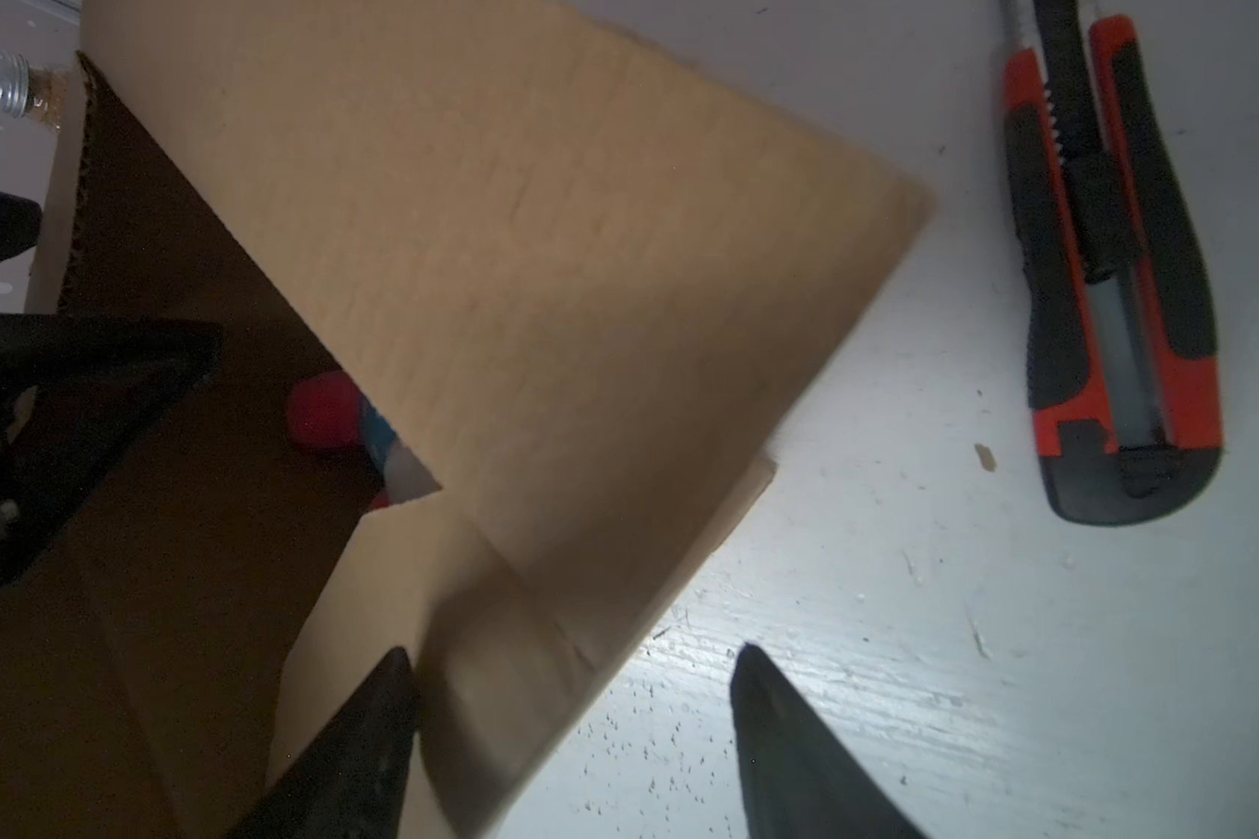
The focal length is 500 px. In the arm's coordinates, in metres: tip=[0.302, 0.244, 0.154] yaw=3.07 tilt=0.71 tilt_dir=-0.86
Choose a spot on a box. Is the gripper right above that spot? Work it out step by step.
Box: at (583, 258)
Spot straight below the gripper: (572, 670)
Error right in the picture ≈ 0.017 m
Error up in the picture ≈ 0.065 m
Picture right, in the arm's axes = (cos(yaw), sin(yaw)) = (cos(3.07), sin(3.07)) = (-0.997, 0.072)
Picture up, in the arm's axes = (-sin(yaw), cos(yaw)) = (-0.072, -0.997)
Move = error right × picture right + error up × picture up = 0.017 × (-0.997, 0.072) + 0.065 × (-0.072, -0.997) = (-0.022, -0.064) m
Target = tip + move = (0.302, 0.244) + (-0.022, -0.064) = (0.280, 0.180) m
Length of the move = √((-0.022)² + (-0.064)²) = 0.068 m
Lined up (within 0.02 m)? 0.068 ≥ 0.02, so no
